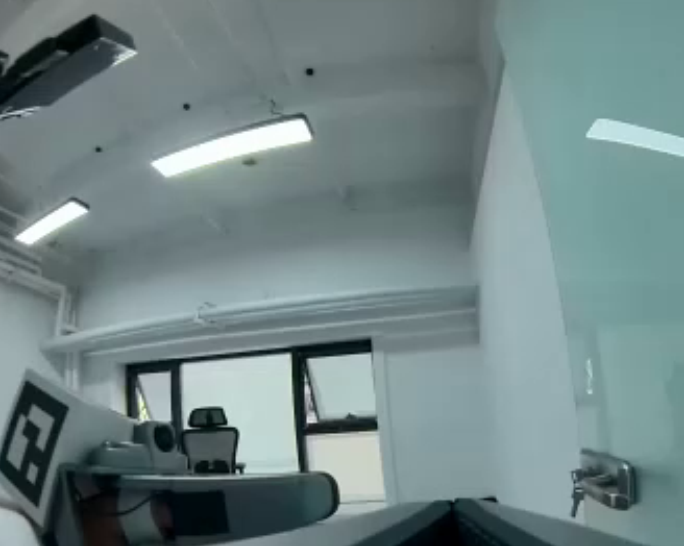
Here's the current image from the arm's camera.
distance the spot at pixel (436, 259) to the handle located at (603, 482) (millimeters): 2505
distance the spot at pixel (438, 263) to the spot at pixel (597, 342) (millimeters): 2351
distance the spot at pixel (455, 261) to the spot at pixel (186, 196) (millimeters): 2615
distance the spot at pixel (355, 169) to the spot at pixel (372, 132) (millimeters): 440
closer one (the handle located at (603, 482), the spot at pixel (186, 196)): handle located at (603, 482)
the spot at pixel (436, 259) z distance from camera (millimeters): 2719
